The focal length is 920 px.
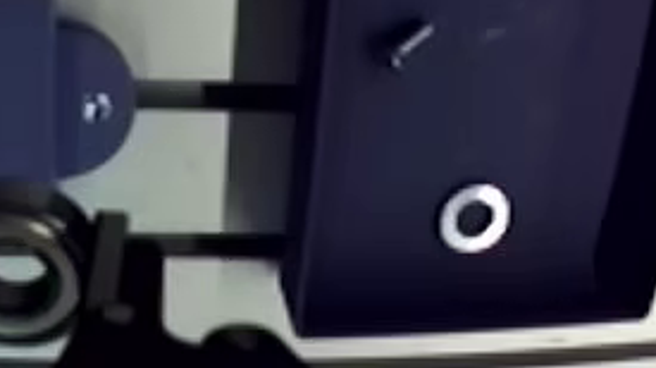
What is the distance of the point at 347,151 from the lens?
27.3cm

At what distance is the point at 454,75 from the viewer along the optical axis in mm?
269

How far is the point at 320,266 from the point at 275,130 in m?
0.047

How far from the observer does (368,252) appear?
291mm

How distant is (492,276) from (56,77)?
15.6 centimetres

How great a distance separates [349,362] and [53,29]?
0.542ft

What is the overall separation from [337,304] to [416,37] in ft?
0.286

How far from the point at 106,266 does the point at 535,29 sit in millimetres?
166

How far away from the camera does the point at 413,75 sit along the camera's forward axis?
0.875ft

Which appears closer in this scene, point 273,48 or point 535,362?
point 273,48

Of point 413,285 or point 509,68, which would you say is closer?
point 509,68

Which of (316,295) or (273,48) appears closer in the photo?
(273,48)

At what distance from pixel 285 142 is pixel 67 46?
0.073 meters

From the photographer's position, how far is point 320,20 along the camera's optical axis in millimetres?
235

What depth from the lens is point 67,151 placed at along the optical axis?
249 millimetres

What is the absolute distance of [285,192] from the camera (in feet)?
0.926

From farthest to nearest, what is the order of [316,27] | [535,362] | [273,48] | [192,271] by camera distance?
1. [535,362]
2. [192,271]
3. [273,48]
4. [316,27]

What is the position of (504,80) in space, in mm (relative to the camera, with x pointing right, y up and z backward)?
(54, 31, -274)

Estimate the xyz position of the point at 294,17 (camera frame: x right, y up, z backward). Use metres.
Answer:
(-0.009, 0.047, -0.258)

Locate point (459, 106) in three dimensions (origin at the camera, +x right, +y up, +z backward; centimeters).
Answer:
(4.0, 2.3, -27.5)

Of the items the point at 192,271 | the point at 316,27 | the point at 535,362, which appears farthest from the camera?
the point at 535,362

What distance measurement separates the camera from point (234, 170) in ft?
0.902

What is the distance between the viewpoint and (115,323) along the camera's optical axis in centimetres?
12.7
